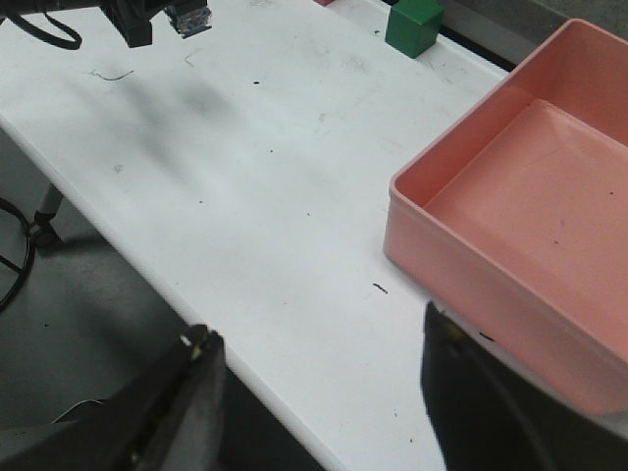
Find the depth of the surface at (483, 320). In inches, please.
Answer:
15.9 in
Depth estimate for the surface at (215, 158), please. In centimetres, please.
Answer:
50.9 cm
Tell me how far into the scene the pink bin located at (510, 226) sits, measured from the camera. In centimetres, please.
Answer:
47.4 cm
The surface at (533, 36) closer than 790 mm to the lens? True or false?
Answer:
true
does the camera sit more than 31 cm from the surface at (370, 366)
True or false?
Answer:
true
